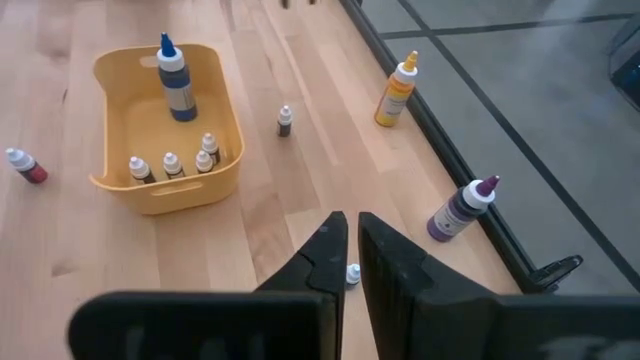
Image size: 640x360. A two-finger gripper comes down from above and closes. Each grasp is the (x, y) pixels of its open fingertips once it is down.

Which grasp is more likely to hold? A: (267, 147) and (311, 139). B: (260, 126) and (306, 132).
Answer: B

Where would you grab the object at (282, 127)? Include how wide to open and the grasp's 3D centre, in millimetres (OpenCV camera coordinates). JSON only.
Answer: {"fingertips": [[269, 126], [297, 129]], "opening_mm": 38, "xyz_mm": [-47, -71, 446]}

